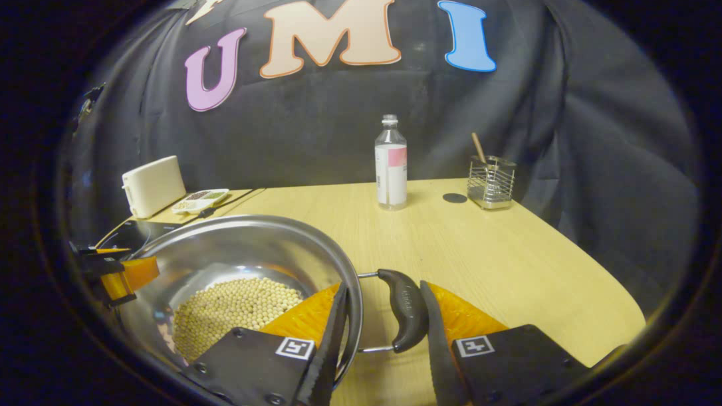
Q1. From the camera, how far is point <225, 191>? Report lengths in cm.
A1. 54.1 cm

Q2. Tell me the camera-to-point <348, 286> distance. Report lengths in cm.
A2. 14.1 cm

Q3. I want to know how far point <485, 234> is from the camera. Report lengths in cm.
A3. 30.0 cm

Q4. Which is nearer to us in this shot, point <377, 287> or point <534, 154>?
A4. point <377, 287>

